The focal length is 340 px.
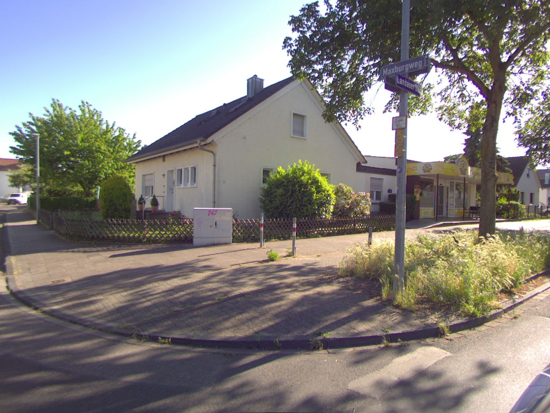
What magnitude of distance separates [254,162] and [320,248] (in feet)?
19.1

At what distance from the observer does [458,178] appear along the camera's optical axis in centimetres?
2427

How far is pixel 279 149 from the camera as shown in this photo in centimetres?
1508

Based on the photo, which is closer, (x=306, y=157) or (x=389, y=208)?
(x=306, y=157)

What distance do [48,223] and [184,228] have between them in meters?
7.23

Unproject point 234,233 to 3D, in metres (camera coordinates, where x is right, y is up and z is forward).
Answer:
(-1.27, -0.80, 10.67)

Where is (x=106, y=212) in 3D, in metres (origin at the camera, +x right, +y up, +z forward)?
(-6.17, -0.20, 12.55)

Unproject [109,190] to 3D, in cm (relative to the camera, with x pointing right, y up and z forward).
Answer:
(-605, 56, 1250)

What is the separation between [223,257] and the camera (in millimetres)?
8119

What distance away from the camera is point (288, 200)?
41.2 feet

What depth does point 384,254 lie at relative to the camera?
21.9 feet

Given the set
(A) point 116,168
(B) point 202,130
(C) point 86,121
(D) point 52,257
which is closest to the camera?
(D) point 52,257

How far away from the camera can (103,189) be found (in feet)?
41.2

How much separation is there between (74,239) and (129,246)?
2.60 m

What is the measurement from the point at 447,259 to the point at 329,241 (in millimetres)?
4649

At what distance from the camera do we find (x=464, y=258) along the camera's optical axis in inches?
243

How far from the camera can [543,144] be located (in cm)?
2197

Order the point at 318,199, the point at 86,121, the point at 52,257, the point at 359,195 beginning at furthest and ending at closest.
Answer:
the point at 86,121, the point at 359,195, the point at 318,199, the point at 52,257

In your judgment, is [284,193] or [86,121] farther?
[86,121]

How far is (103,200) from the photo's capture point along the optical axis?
12522mm

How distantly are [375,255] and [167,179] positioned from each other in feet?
42.8

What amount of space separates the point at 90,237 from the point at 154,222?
2.35m

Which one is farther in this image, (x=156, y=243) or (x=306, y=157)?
(x=306, y=157)
